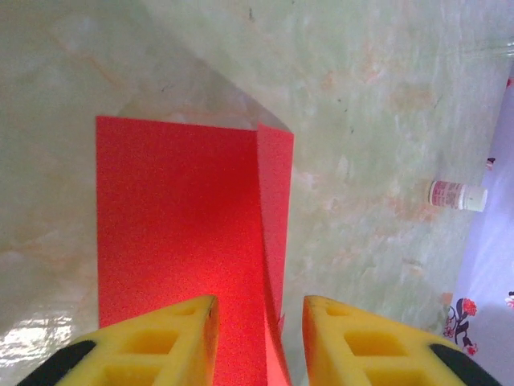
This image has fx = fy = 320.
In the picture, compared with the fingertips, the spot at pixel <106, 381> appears lower.
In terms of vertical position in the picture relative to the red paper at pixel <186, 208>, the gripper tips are further down.
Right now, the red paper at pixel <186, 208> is 4.5 cm from the gripper tips.
